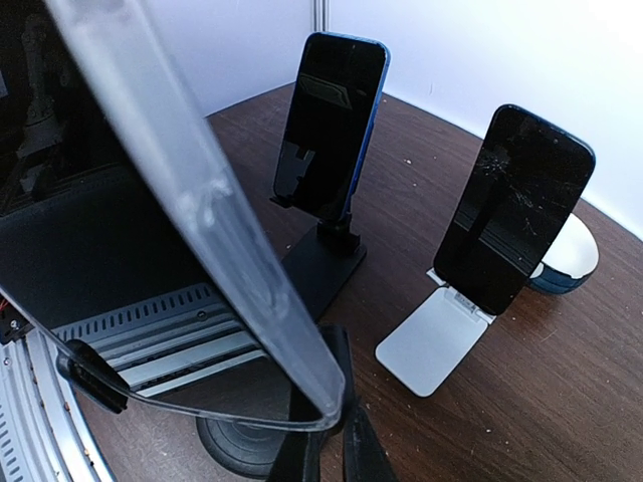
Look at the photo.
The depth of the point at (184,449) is 23 cm.
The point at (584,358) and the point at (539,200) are 23 cm apart.
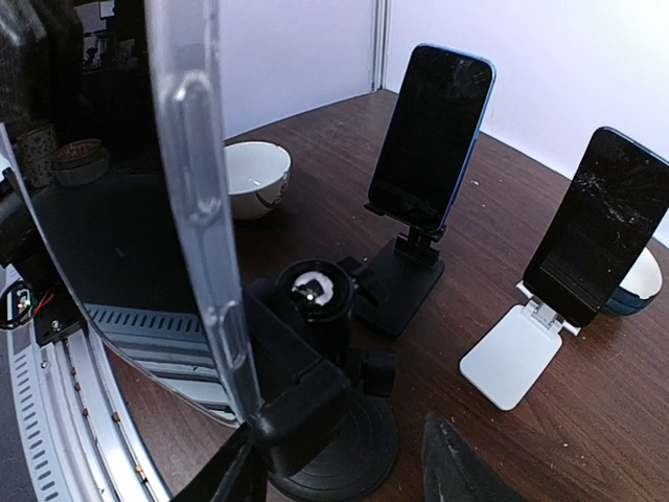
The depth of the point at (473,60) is 23 cm.
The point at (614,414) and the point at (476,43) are 65 cm apart.
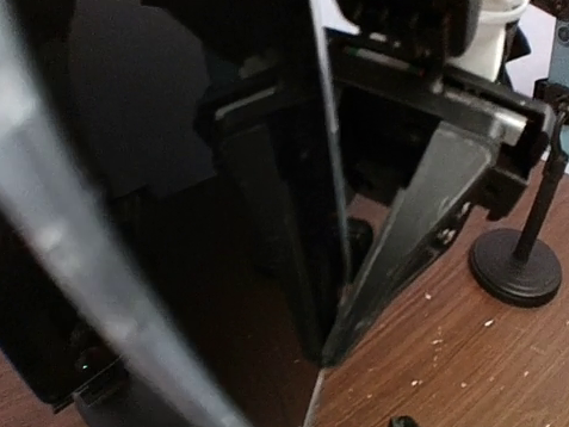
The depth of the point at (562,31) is 27 cm.
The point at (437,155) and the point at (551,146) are 28 cm apart.
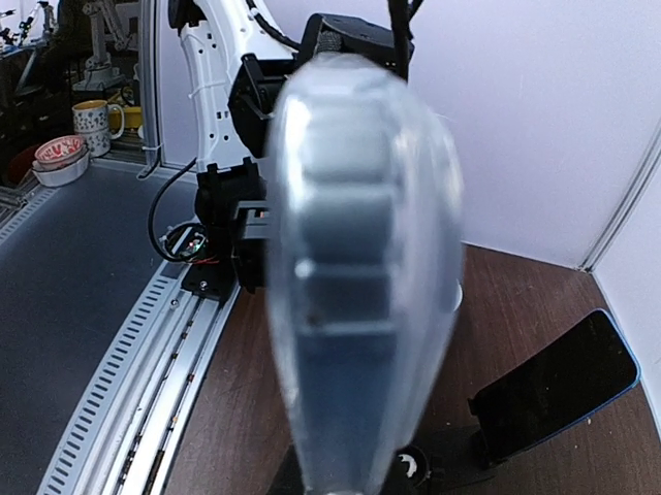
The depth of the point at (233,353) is 39 cm.
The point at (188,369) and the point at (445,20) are 62 cm apart.
